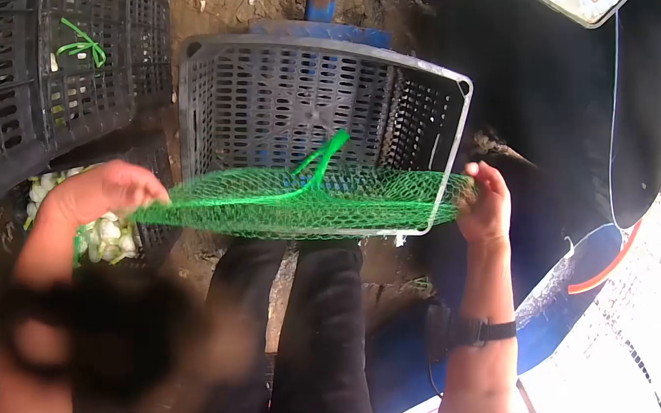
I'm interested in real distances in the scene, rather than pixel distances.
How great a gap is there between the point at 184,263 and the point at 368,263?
0.583 m

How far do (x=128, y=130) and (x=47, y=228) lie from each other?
45.1cm

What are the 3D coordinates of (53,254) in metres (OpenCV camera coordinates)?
(-0.294, 0.049, 0.219)

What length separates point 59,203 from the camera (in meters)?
0.224

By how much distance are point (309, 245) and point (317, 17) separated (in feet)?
1.814

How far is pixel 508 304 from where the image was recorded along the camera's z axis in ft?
1.058

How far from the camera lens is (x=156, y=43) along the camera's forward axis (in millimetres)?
510

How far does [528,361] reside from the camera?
3.032 feet

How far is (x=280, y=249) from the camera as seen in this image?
0.808m

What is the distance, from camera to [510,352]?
28.5cm

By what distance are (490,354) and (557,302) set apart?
836mm

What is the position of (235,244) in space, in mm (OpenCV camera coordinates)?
(-252, 101, 774)

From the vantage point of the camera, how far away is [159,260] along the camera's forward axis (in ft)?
2.006

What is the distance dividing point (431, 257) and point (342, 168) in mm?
527

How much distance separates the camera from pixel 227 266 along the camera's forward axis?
68.6 centimetres

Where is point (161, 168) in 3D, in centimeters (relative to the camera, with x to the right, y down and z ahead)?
(-42.5, -10.2, 67.9)

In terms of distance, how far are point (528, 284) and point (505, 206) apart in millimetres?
238

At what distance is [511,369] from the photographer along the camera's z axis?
27.4cm
